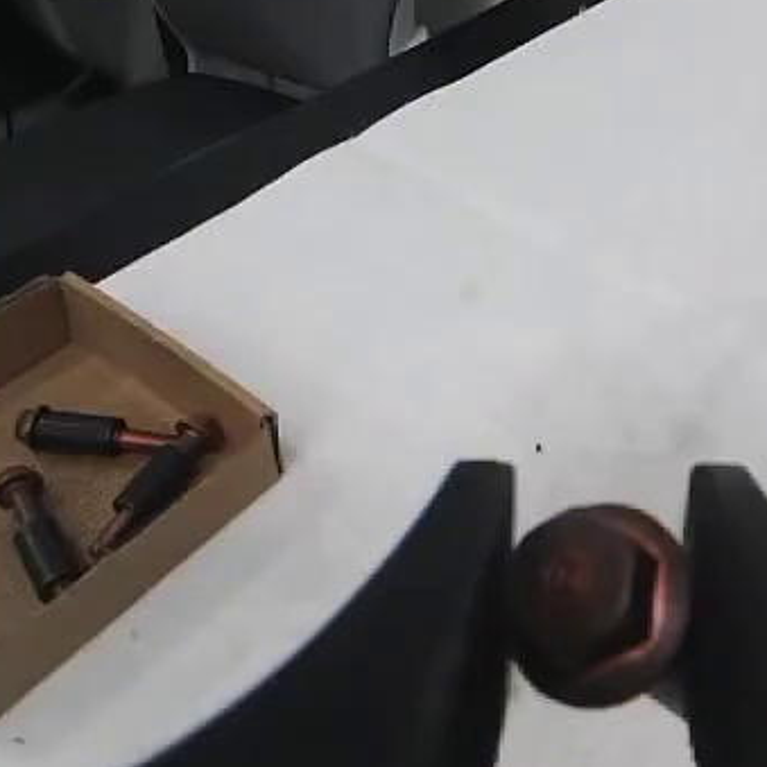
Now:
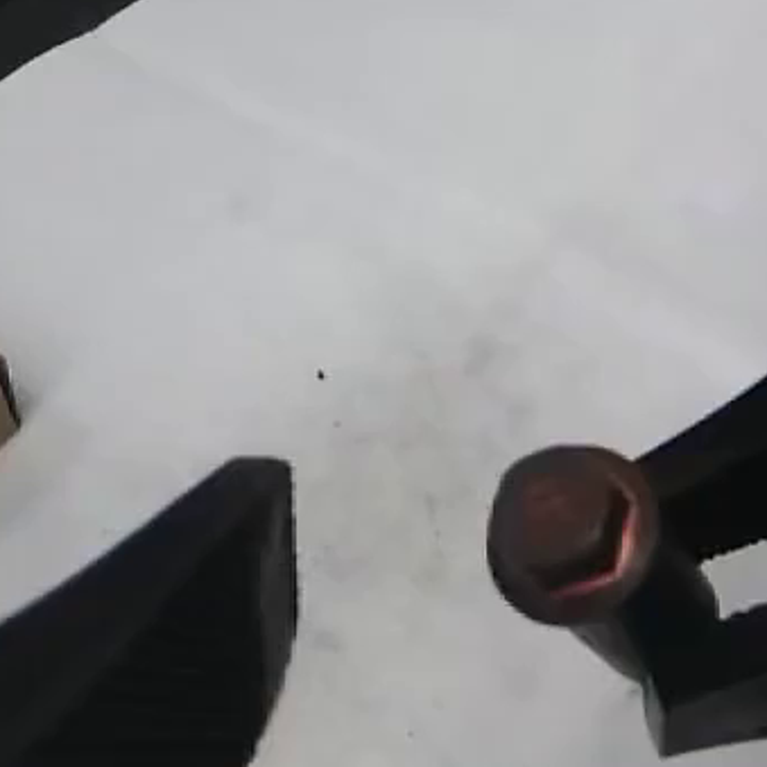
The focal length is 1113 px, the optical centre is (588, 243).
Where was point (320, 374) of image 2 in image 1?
[538, 447]
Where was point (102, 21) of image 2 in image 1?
[361, 130]
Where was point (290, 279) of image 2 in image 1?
[513, 360]
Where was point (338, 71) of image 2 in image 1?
[561, 176]
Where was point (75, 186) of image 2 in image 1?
[335, 270]
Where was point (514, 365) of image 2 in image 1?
[715, 452]
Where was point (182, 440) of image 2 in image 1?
[415, 497]
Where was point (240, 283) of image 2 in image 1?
[470, 362]
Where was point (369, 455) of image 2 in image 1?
hidden
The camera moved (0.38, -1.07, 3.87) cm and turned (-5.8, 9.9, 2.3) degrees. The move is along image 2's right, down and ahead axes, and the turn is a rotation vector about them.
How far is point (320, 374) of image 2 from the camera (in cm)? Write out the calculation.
Match in image 1: (538, 447)
Lens distortion: small
With the camera's turn undone = (538, 447) rotated by (5.8, -9.9, -2.3) degrees = (350, 341)
Disparity in y = 341 - 374 = -33 px
Pixels from centre = 341 - 243 = 98 px
Depth = (focal length * move down - pixels from centre * move ahead) / disparity = (1113 * (-1.07) - 98 * 3.87) / (-33) = (-1190.91 - 379.26) / (-33) = -1570.17 / (-33) = 47.6 cm
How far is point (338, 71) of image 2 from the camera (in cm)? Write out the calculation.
Match in image 1: (561, 176)
Lens distortion: small
With the camera's turn undone = (561, 176) rotated by (5.8, -9.9, -2.3) degrees = (359, 64)
Disparity in x = 359 - 338 = 21 px
Pixels from centre = 359 - 588 = -229 px
Depth = (focal length * move right - pixels from centre * move ahead) / disparity = (1113 * 0.38 - (-229) * 3.87) / 21 = (422.94 - (-886.23)) / 21 = 1309.17 / 21 = 62.3 cm
